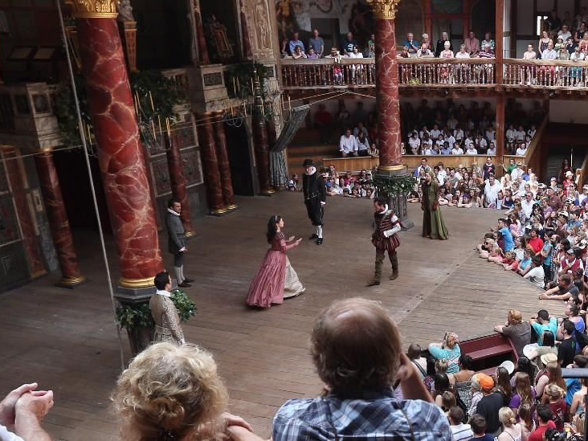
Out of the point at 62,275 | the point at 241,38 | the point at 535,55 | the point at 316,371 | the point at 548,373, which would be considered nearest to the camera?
the point at 316,371

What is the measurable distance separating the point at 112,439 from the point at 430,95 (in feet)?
45.8

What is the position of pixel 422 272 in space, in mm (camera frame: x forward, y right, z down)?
(10416, 1981, 807)

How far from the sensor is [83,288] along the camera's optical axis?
35.7 ft

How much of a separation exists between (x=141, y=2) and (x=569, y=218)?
9.48m

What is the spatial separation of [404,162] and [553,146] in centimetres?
470

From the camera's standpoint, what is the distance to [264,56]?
1579 centimetres

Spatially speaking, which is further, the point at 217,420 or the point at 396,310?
the point at 396,310

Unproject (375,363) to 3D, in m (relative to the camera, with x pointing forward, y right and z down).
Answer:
(1.88, 0.23, 0.40)

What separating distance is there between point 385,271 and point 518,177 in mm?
6382

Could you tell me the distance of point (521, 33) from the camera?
66.9 ft

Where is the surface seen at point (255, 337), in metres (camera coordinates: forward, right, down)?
(8.57, -0.48, 1.49)

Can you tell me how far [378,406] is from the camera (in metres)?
1.86

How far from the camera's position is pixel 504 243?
1117cm

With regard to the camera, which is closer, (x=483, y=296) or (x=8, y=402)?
(x=8, y=402)

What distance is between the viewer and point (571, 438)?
532 centimetres

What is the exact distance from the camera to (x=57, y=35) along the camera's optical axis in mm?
12219

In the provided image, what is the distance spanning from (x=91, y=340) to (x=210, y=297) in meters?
1.86

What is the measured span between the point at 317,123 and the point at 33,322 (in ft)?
41.8

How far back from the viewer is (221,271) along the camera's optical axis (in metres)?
11.1

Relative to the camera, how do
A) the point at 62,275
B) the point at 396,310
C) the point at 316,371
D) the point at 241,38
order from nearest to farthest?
the point at 316,371
the point at 396,310
the point at 62,275
the point at 241,38

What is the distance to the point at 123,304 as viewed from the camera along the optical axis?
7.42 meters

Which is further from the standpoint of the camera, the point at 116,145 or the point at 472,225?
the point at 472,225
